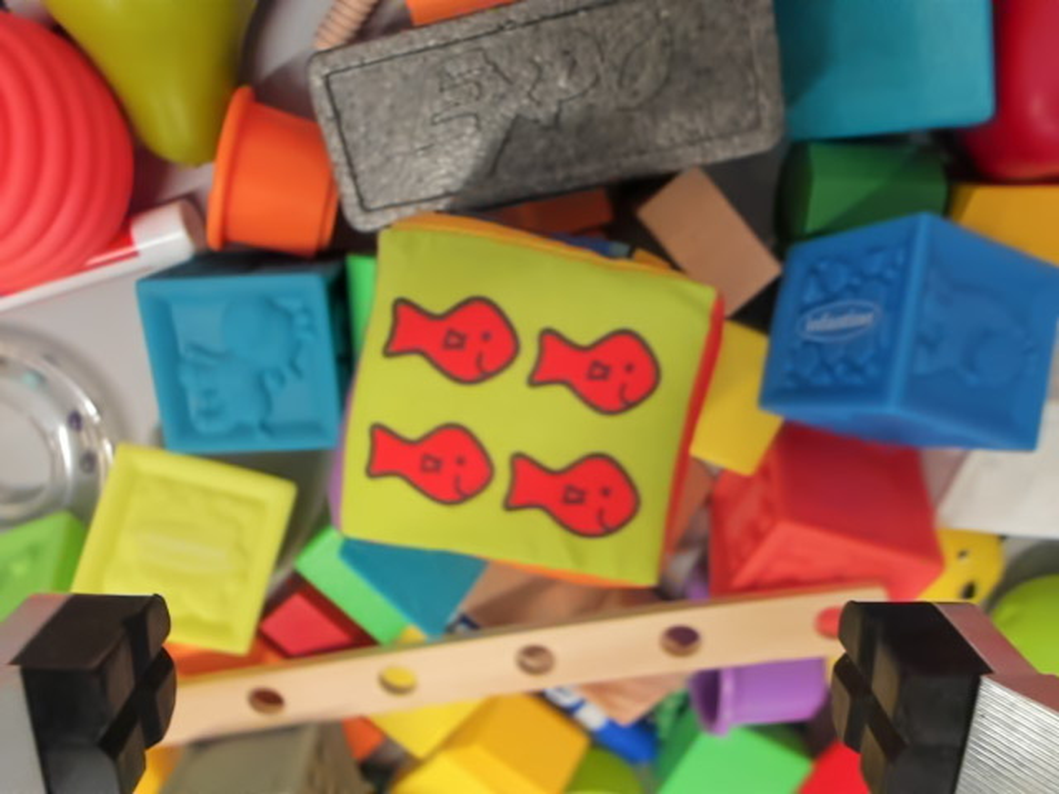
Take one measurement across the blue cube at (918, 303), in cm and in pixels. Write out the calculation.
Actual span ≈ 6.8 cm
Endpoints: (896, 442), (932, 216)
Span in the image = √((932 − 896)² + (442 − 216)²) = 229 px
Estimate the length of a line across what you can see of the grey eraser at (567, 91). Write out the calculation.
Actual span ≈ 12.5 cm
Endpoints: (327, 139), (777, 50)
Span in the image = √((777 − 327)² + (139 − 50)²) = 459 px
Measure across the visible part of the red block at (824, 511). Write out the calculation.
Actual span ≈ 7.5 cm
Endpoints: (713, 507), (933, 515)
Span in the image = √((933 − 713)² + (515 − 507)²) = 220 px
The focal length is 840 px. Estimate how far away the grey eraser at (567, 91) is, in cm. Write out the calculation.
Depth = focal length × actual span ÷ span in the image = 840 × 12.5 ÷ 459 = 22.9 cm
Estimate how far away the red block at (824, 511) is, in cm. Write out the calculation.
Depth = focal length × actual span ÷ span in the image = 840 × 7.5 ÷ 220 = 28.6 cm
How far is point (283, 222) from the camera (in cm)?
25.5
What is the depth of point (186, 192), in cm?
29.0
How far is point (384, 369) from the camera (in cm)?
18.7
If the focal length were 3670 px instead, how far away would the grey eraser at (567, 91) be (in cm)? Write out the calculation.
Depth = focal length × actual span ÷ span in the image = 3670 × 12.5 ÷ 459 = 99.9 cm
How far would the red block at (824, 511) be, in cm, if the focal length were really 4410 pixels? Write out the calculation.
Depth = focal length × actual span ÷ span in the image = 4410 × 7.5 ÷ 220 = 150.3 cm
